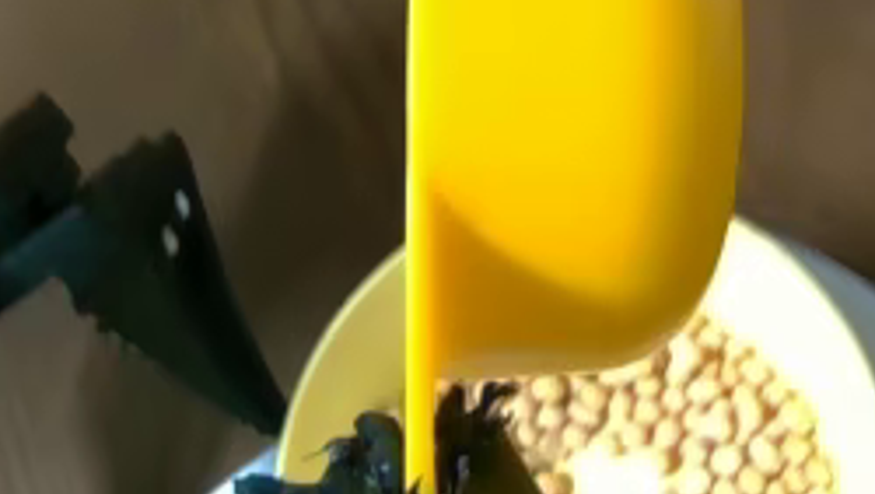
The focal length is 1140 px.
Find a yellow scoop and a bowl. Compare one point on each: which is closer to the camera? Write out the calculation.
Yellow scoop: at (575, 1), depth ≈ 9.3 cm
Bowl: at (768, 303), depth ≈ 22.2 cm
Comparison: 9.3 < 22.2
Closer: yellow scoop
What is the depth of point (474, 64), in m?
0.092
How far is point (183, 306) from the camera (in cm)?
25.4
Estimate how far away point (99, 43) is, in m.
0.451
